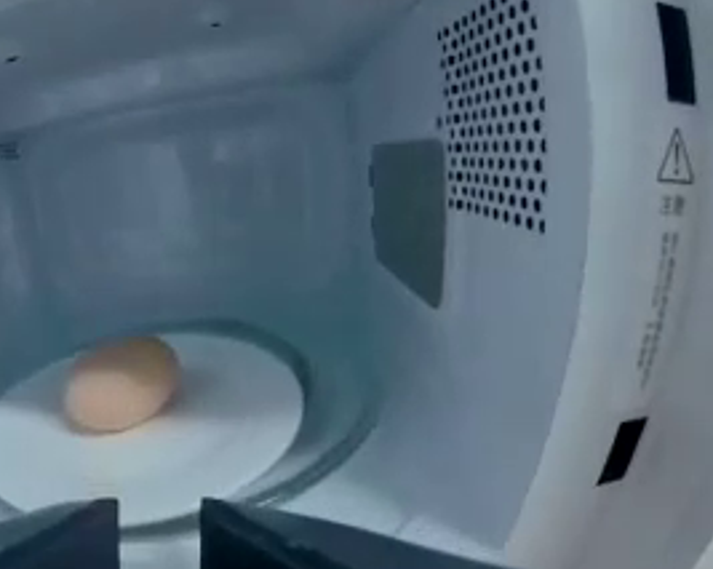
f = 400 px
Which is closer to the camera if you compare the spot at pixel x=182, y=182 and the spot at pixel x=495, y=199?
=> The spot at pixel x=495, y=199 is nearer.
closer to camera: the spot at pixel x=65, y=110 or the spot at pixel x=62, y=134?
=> The spot at pixel x=65, y=110 is closer to the camera.
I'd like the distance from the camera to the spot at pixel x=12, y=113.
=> It's 19.0 centimetres away.
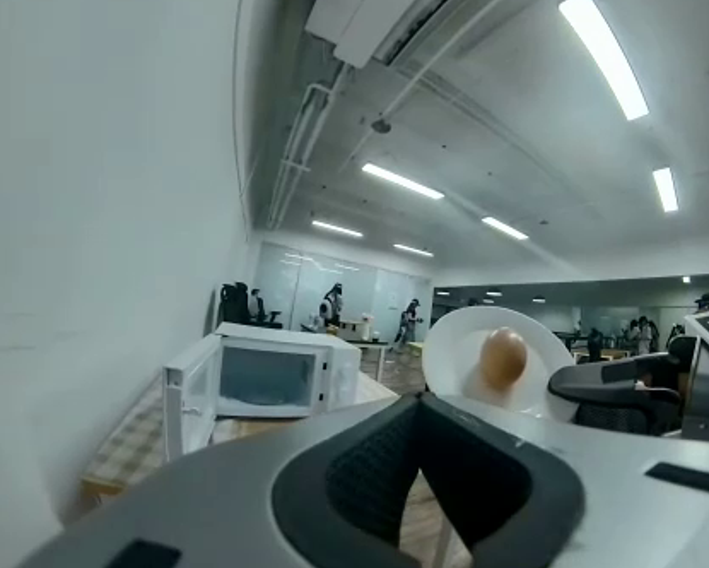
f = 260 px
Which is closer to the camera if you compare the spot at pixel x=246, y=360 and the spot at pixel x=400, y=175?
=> The spot at pixel x=246, y=360 is nearer.
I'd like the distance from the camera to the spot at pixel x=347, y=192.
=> It's 555.6 centimetres away.
